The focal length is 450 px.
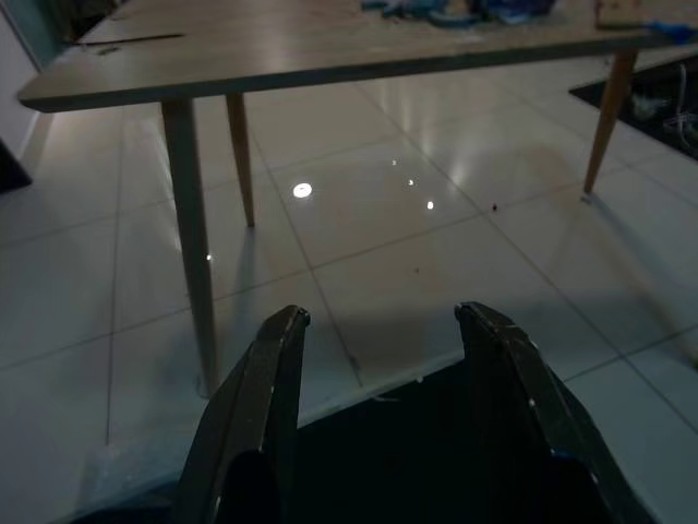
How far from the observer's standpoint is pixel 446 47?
516 mm

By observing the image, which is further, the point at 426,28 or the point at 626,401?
the point at 626,401

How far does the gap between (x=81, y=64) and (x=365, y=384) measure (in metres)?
0.780

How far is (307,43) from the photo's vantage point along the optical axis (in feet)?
1.856

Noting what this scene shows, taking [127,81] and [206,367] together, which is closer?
[127,81]

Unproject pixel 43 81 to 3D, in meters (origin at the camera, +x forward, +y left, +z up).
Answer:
(0.557, 0.388, 0.227)

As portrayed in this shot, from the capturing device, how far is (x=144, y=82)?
524mm

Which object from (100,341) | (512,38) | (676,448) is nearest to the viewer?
(512,38)

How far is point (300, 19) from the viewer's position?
63.6 cm

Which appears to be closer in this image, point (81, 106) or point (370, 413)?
point (81, 106)

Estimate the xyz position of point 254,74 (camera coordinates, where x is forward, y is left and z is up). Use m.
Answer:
(0.508, 0.112, 0.214)

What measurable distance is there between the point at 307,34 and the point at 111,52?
27.2 centimetres

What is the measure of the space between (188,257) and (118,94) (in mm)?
299

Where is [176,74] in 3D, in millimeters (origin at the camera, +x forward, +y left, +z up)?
(532, 212, 224)

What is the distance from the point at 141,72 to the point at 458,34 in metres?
0.392

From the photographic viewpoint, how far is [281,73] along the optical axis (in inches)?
19.99

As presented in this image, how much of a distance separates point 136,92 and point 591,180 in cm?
130.0

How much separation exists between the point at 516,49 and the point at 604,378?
77.8 centimetres

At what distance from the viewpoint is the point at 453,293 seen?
1.176 metres

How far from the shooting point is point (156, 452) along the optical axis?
92.1cm

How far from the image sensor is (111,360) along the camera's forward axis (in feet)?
3.575

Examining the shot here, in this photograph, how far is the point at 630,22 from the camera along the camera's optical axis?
0.516 metres

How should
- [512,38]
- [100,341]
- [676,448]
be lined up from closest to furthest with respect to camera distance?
[512,38] → [676,448] → [100,341]
